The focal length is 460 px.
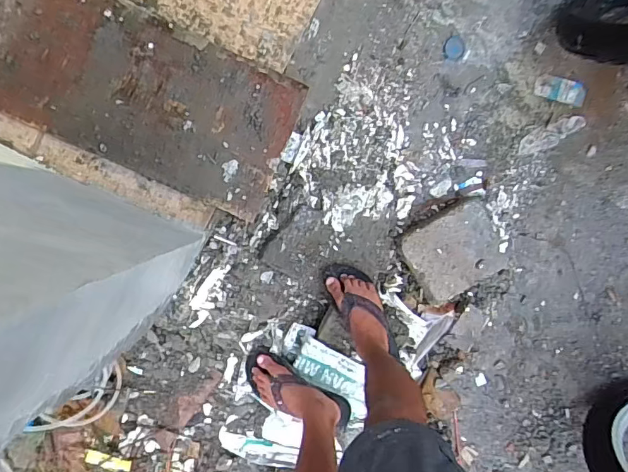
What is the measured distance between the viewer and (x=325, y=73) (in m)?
1.149

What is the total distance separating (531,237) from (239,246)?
0.780 m

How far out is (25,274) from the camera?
378 mm

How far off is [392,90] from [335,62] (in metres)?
0.164

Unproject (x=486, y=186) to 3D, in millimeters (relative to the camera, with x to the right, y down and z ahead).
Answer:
(458, -130, 1234)

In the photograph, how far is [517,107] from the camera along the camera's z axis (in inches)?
48.40

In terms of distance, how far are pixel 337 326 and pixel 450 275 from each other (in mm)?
310

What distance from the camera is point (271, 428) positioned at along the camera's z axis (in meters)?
1.218

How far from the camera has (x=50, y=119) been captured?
38.79 inches

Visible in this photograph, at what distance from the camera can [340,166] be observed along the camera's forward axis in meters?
1.168

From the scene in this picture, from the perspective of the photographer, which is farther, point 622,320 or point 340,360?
point 622,320

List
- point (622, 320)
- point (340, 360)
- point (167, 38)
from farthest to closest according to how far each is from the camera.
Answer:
1. point (622, 320)
2. point (340, 360)
3. point (167, 38)

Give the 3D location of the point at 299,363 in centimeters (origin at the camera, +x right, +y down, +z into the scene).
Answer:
(-3.6, 31.9, 116.3)

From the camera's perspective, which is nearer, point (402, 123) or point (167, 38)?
point (167, 38)

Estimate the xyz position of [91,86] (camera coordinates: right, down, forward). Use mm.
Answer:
(-471, -315, 980)

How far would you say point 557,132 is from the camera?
1.223 m

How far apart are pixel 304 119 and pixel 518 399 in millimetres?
942

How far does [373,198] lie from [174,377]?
0.691 m

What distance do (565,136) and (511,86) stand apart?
0.638 ft

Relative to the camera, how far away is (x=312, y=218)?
1138 millimetres

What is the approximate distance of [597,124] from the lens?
1238 mm

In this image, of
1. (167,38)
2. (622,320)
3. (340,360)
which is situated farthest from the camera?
(622,320)

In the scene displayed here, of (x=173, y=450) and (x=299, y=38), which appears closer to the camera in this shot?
(x=299, y=38)
